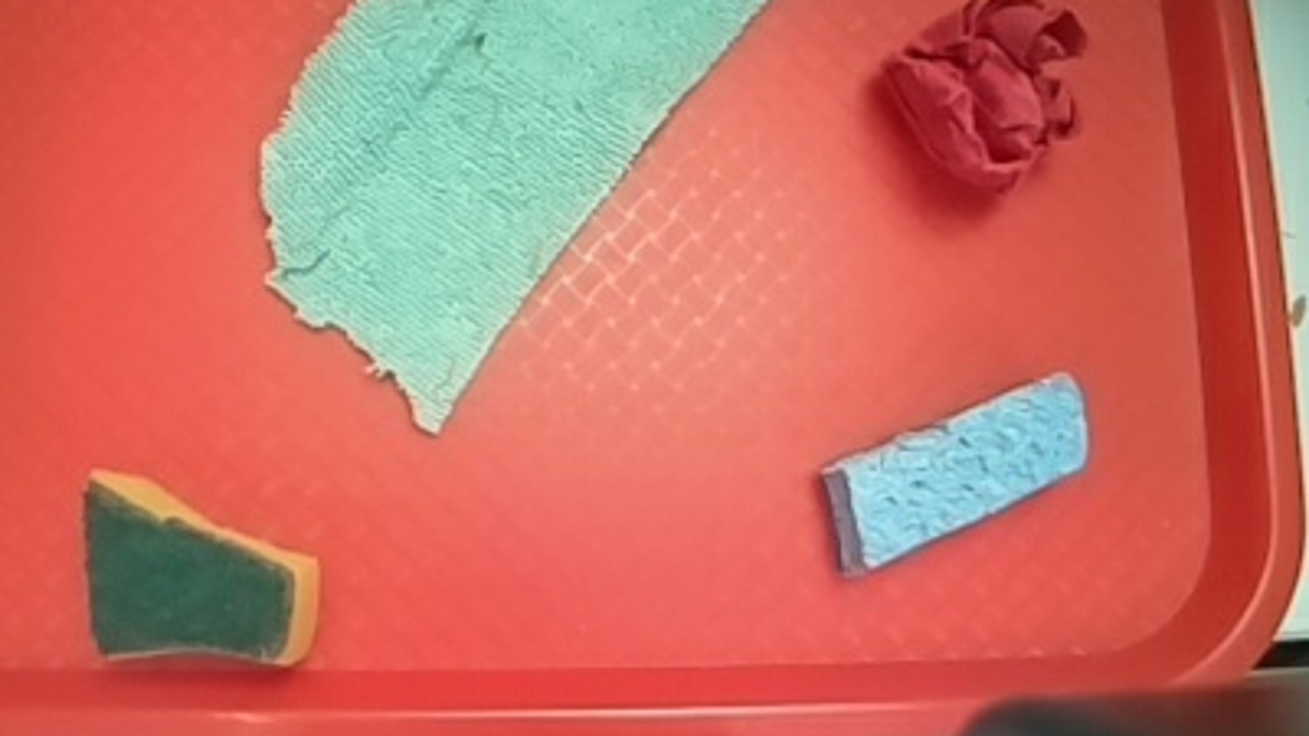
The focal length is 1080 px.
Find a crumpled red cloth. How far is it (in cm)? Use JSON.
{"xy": [983, 86], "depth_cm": 27.7}
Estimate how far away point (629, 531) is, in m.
0.292
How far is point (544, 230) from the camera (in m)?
0.298
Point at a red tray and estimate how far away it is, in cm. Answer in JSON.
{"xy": [521, 688], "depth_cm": 28.0}
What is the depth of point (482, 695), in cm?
27.7
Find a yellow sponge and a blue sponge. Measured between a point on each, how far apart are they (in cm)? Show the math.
Yellow sponge: at (201, 577), depth ~ 26.5 cm
Blue sponge: at (957, 475), depth ~ 28.7 cm
Gap across the image ~ 19.7 cm
Depth gap = 28.7 - 26.5 = 2.2 cm
Total distance = sqrt(gap across the image**2 + depth gap**2) = sqrt(19.7**2 + 2.2**2) = 19.8 cm
